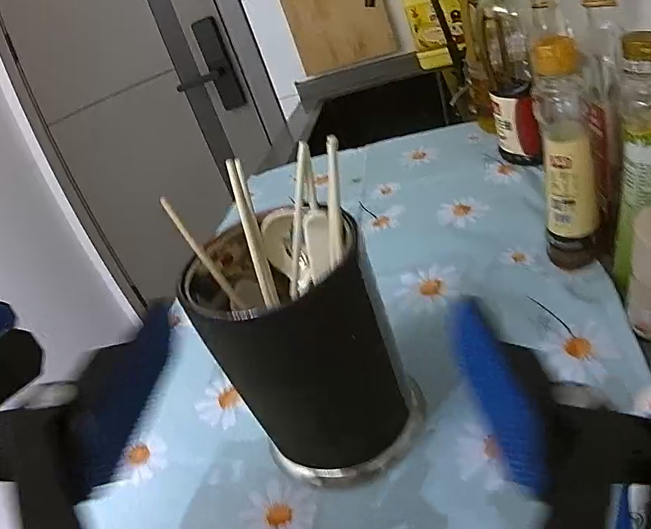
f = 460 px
the spot at pixel (507, 391) vs the spot at pixel (261, 506), which is further away
[A] the spot at pixel (261, 506) [B] the spot at pixel (507, 391)
[A]
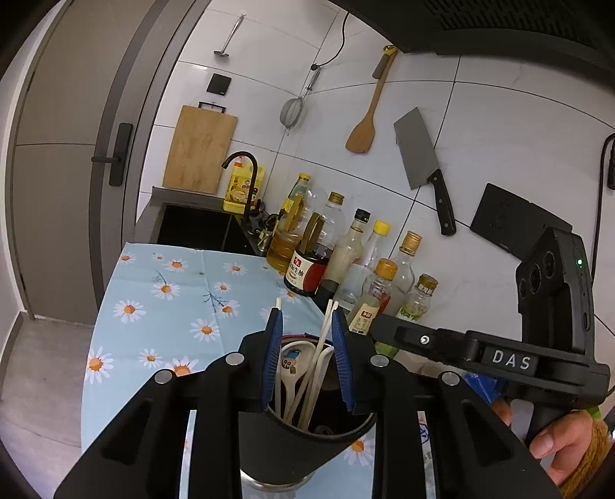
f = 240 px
the spot at pixel (392, 369) vs the spot at pixel (275, 83), which is further away
[A] the spot at pixel (392, 369) [B] the spot at pixel (275, 83)
[B]
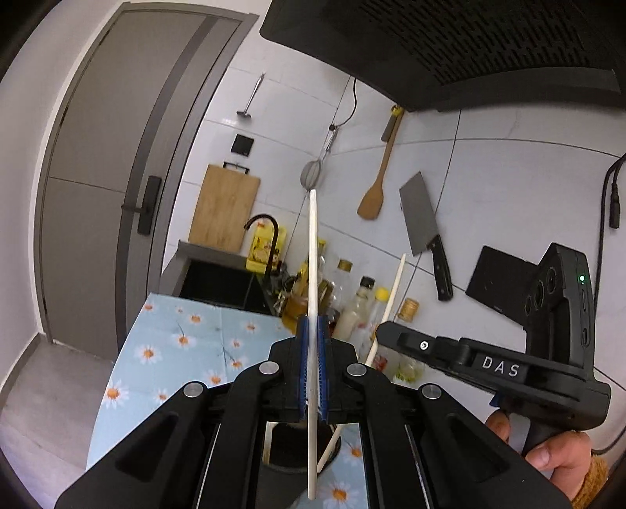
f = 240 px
the spot at pixel (334, 289) vs the spot at pixel (181, 366), which is further away
[A] the spot at pixel (334, 289) [B] the spot at pixel (181, 366)
[A]
